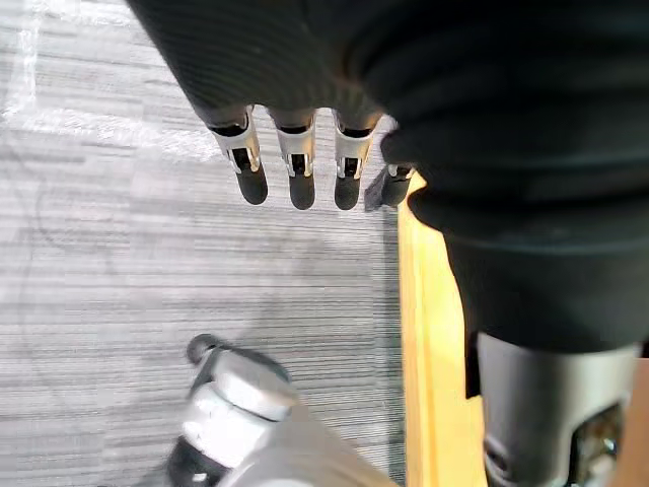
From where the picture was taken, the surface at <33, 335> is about 19.9 in away.
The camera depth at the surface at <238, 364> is 10.4 in.
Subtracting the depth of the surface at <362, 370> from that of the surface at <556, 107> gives -22.2 in.
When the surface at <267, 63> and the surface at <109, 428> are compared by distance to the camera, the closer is the surface at <267, 63>.
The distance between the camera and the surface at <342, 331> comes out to 24.0 in.
